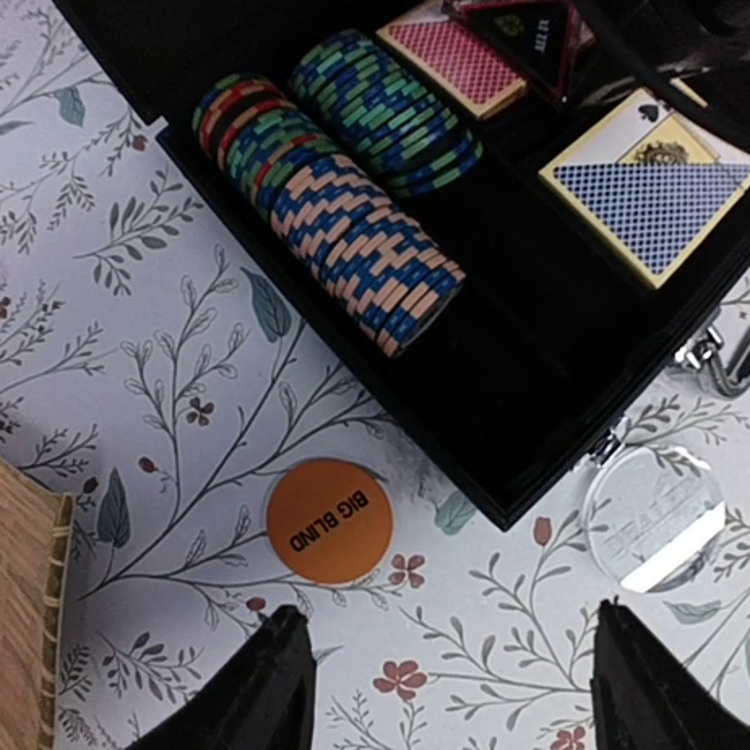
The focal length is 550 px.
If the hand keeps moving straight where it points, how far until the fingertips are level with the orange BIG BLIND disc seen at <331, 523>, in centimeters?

8.9 cm along the approach axis.

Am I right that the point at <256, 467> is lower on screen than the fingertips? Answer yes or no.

No.

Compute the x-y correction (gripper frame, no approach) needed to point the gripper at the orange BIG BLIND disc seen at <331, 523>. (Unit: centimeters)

It's 4.5 cm to the left and 5.6 cm down.

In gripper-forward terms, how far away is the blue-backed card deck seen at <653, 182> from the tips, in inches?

I'd say 6.0 in.

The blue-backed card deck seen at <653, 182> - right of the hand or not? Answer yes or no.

Yes

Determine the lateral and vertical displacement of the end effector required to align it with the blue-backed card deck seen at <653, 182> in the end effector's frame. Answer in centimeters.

To center the blue-backed card deck seen at <653, 182> on the tool axis, the gripper moves 8.1 cm to the right and 6.0 cm up.

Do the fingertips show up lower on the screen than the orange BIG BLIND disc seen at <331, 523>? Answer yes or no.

Yes.

